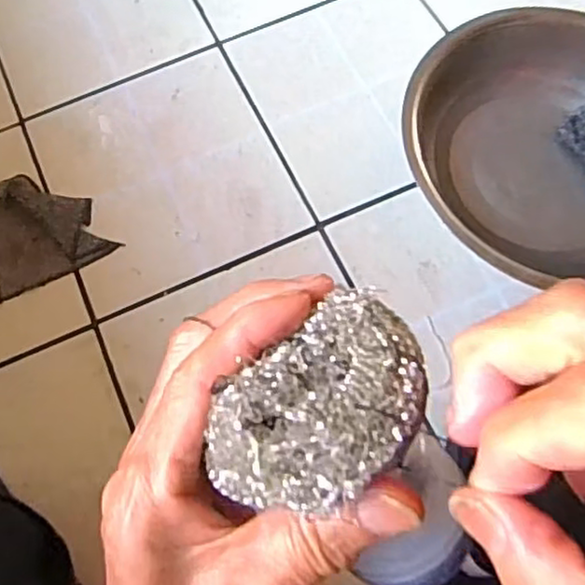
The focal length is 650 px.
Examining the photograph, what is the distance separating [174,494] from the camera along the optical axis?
21.1 cm

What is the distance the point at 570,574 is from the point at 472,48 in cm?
74.2

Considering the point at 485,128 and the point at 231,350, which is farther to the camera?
the point at 485,128

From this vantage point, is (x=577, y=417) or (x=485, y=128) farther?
(x=485, y=128)

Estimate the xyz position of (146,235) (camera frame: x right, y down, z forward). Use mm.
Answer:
(-188, -73, 805)

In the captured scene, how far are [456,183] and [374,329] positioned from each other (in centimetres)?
68.4

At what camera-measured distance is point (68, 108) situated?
0.830 metres

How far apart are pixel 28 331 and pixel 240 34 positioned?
499 mm

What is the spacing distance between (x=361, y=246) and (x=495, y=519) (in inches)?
26.01

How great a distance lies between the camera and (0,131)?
0.806m

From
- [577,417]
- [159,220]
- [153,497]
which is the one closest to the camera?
[577,417]

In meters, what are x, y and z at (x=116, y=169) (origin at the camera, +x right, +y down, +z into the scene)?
(-0.235, -0.163, 0.820)

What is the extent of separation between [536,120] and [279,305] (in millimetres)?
778

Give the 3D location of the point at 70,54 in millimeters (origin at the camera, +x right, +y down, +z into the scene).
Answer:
(-318, -339, 845)

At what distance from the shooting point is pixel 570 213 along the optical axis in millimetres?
869

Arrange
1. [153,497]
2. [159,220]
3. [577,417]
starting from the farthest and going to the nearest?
[159,220], [153,497], [577,417]

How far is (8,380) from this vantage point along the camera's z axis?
75.2 cm

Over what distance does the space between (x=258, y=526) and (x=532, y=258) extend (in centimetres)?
70.3

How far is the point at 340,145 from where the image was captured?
85.9 centimetres

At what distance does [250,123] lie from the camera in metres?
0.848

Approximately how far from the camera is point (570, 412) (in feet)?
0.565

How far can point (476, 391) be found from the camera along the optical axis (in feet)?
0.656

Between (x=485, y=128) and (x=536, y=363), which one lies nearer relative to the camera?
(x=536, y=363)
